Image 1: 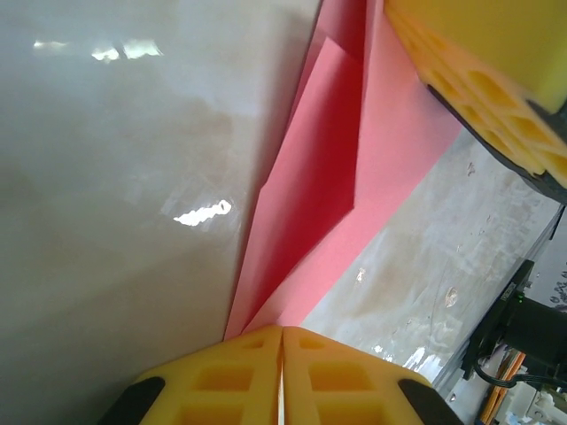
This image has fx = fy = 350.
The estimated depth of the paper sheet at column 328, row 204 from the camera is 9.0 centimetres.
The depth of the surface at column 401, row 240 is 13.4 centimetres.
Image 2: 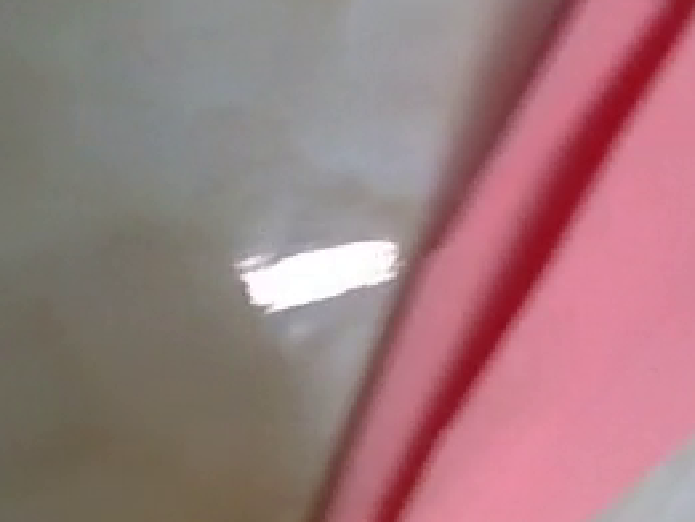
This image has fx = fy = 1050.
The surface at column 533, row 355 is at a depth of 11.0 centimetres.
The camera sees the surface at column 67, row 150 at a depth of 7.6 centimetres.
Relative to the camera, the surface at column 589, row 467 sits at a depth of 12.3 centimetres.
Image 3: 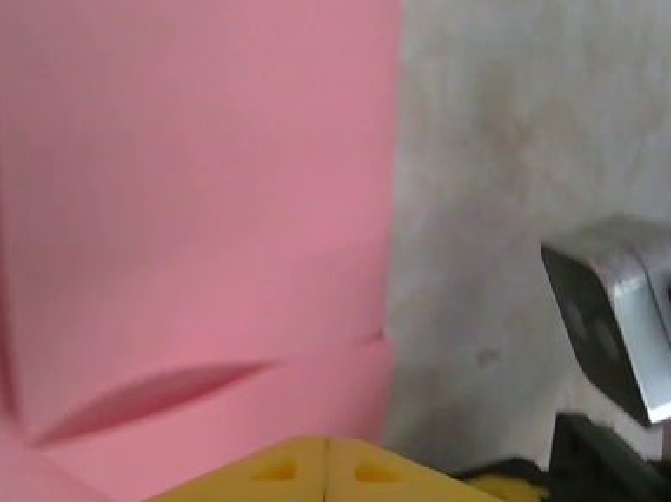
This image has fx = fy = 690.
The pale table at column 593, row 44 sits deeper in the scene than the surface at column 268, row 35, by 11.2 centimetres.
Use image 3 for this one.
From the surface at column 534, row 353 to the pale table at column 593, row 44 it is 11.4 centimetres.
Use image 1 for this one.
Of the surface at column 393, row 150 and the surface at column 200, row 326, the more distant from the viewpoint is the surface at column 393, row 150.
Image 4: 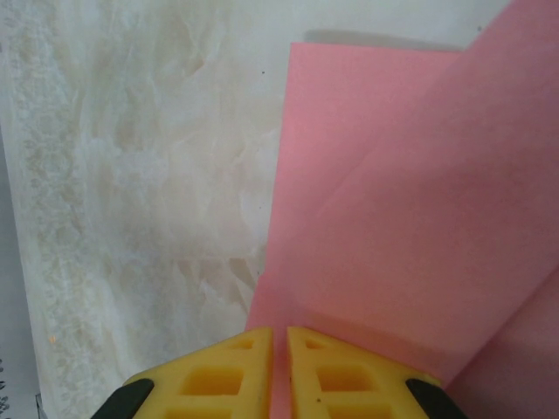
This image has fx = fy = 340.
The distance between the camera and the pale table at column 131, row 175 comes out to 16.3 centimetres.
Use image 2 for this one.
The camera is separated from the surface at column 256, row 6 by 7.9 centimetres.
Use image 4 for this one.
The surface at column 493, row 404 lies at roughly 6.1 centimetres from the camera.
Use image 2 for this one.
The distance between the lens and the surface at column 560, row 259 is 10.6 centimetres.
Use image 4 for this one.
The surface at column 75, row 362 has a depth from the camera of 29.8 centimetres.
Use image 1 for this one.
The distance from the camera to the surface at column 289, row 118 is 7.1 centimetres.
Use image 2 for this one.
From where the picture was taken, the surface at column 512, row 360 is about 10.8 centimetres away.
